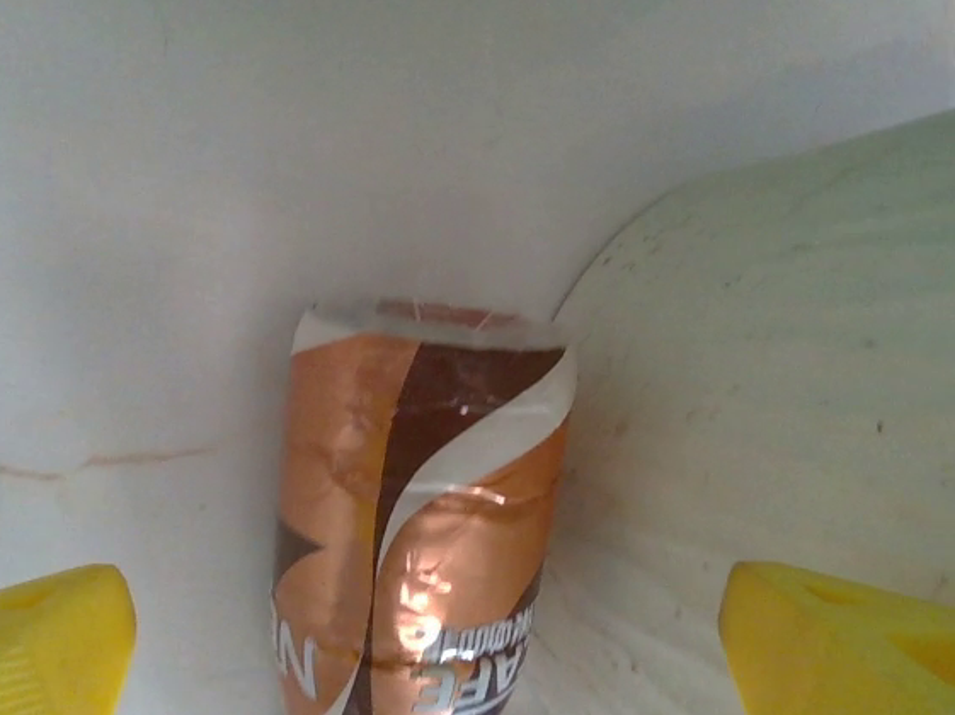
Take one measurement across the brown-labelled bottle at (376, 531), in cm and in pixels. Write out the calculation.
Real span ≈ 5.4 cm
Edges: (280, 525), (546, 543)
Apparent span = sqrt((546 - 280)^2 + (543 - 525)^2) = 267 px
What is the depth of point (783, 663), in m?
0.079
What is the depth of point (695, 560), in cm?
12.3
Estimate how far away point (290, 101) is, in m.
0.159
